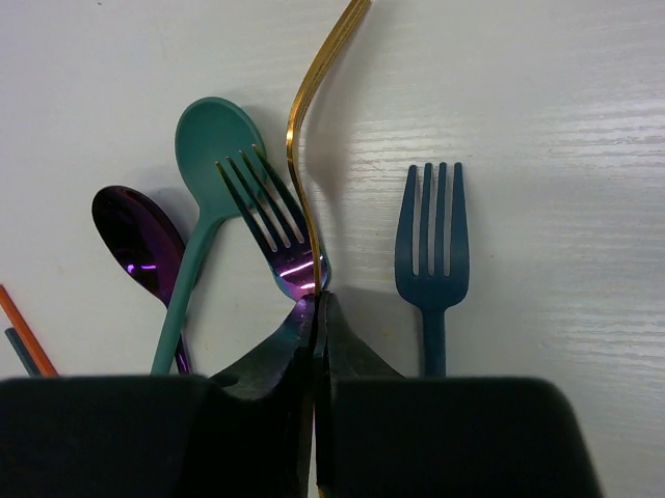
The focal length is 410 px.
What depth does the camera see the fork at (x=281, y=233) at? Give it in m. 0.157
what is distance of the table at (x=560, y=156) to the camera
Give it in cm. 12.7
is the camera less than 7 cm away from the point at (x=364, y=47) No.
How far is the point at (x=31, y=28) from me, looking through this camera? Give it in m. 0.195
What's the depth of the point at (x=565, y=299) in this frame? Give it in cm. 13.2
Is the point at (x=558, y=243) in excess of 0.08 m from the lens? Yes.
